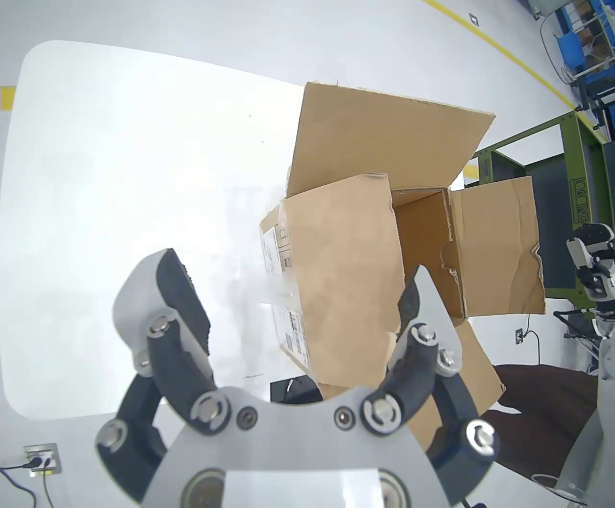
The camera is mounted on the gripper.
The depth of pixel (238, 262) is 41.2 centimetres.
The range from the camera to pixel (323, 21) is 127.8 centimetres.
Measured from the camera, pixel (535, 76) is 230.3 centimetres away.
